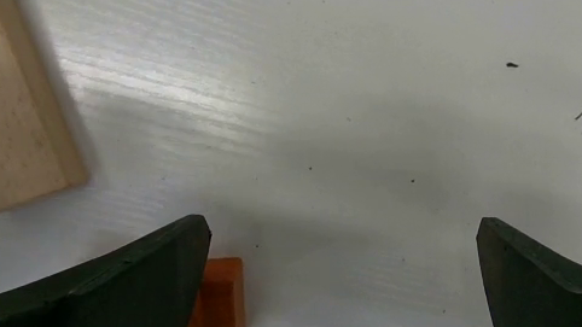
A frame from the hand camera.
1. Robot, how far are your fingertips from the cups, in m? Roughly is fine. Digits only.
can't see any cups
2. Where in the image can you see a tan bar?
(10, 87)
